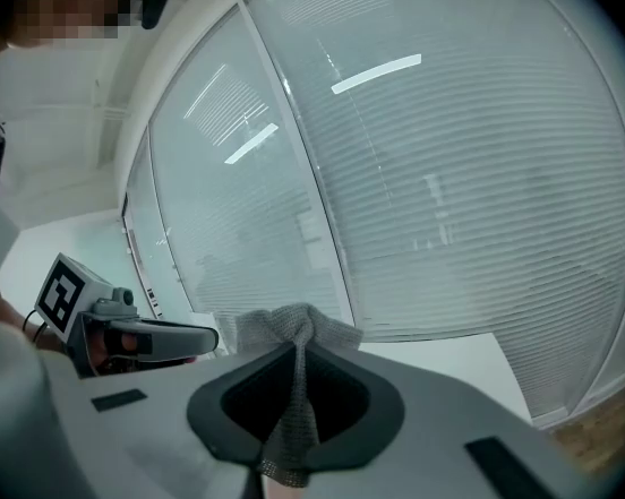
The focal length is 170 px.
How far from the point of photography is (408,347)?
14.32 inches

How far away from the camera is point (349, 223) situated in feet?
1.422

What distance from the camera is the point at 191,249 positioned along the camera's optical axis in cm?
77.4

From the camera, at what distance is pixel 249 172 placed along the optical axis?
521 millimetres

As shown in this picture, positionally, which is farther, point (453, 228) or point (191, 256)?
point (191, 256)

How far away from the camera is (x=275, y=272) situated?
0.570 meters

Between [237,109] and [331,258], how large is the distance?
2.027 feet

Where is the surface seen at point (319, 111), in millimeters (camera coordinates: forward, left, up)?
(388, -23, 368)

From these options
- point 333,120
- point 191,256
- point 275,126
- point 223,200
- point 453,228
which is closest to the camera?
point 453,228

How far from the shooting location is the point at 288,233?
1.687ft

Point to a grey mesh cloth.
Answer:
(292, 414)

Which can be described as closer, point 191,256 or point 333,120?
point 333,120

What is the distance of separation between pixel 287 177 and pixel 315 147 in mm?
115

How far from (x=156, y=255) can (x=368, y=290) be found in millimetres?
1490

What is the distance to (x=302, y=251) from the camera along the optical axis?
0.508 meters

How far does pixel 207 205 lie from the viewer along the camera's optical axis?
0.646 metres

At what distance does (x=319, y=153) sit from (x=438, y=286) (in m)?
0.453

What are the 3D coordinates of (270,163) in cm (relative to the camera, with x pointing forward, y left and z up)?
(48.4, 12.8, 26.4)
